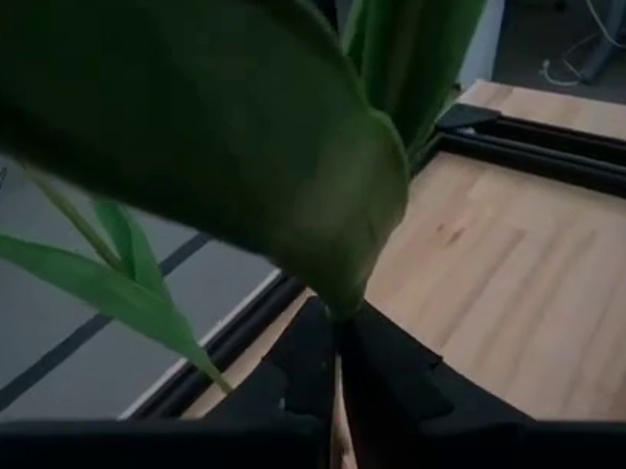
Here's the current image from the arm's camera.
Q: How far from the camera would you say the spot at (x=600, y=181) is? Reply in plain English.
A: 50 cm or so.
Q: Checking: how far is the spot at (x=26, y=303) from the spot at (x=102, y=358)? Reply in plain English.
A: Just about 43 cm.
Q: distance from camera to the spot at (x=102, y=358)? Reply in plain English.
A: Around 146 cm.
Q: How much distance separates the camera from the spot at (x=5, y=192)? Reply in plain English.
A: I'd estimate 220 cm.
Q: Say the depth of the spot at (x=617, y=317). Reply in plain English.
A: Estimated at 39 cm.
